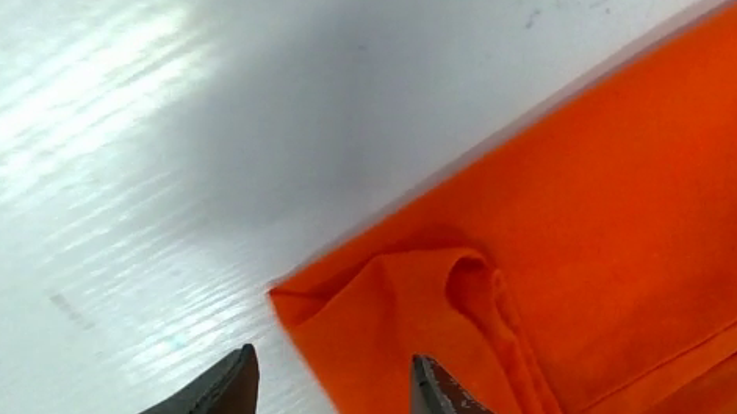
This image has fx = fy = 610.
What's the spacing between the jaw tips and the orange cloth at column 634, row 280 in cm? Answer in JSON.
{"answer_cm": 11.5}
